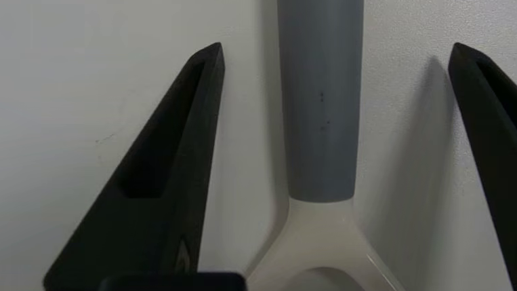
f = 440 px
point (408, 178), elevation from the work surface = 0 mm
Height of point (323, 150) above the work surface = 18 mm
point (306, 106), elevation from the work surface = 19 mm
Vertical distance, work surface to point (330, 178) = 17 mm
